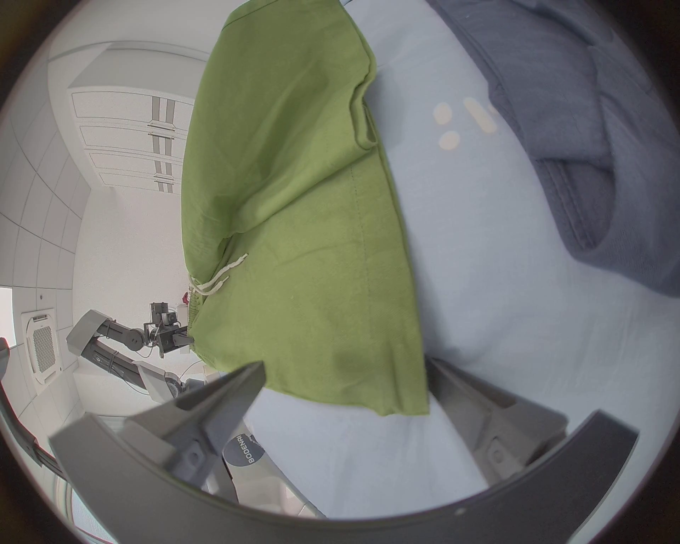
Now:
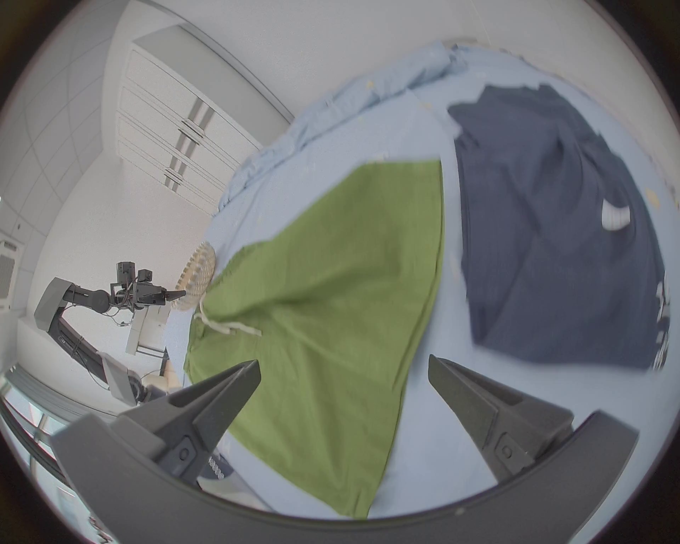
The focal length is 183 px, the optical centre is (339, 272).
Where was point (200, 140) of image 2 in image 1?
[173, 134]
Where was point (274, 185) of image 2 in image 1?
hidden
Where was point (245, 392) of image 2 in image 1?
on the gripper
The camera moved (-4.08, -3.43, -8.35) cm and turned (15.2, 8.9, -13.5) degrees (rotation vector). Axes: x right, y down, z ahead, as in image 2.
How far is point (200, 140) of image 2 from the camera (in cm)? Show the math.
In image 1: (173, 134)
Lens distortion: too large to triangulate
Estimated depth ≈ 108.3 cm
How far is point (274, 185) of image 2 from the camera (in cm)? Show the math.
In image 1: hidden, so can't triangulate
Estimated depth ≈ 57.3 cm
